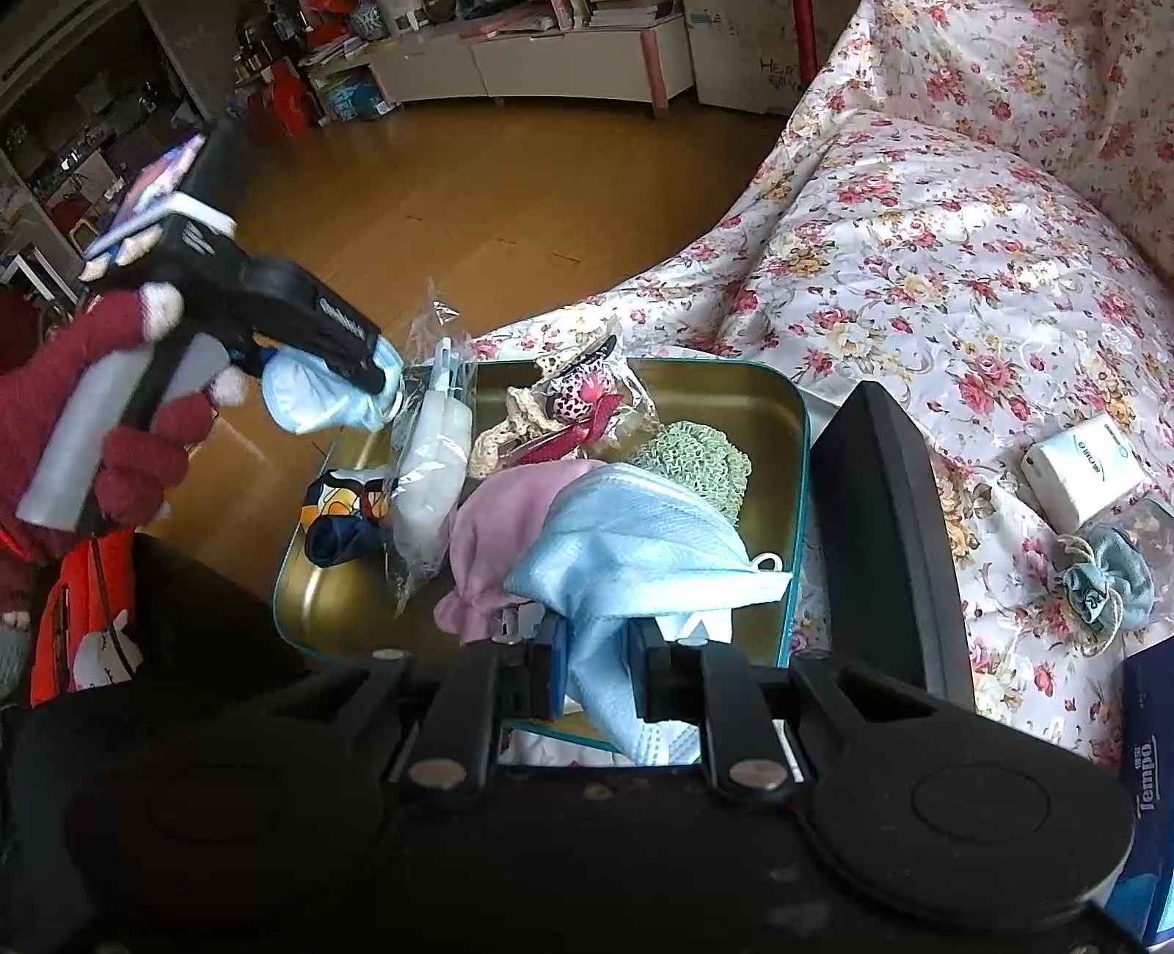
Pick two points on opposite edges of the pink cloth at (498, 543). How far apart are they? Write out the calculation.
Physical size ≈ 9.9 cm
Opposite edges: (451, 632), (542, 462)
Apparent size = sqrt((542 - 451)^2 + (632 - 462)^2) = 193 px
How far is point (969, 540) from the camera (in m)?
0.241
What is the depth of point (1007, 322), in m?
0.300
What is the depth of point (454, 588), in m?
0.289
